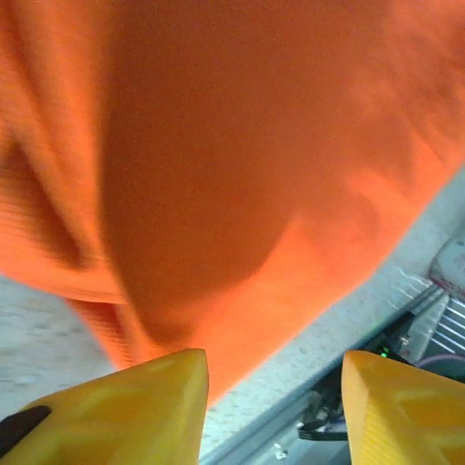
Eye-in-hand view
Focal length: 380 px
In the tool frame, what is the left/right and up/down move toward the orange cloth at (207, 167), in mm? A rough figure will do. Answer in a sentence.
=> Move the gripper 21mm to the left and 37mm up.
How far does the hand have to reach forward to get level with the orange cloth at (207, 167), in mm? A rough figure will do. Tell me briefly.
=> Estimated 46mm.
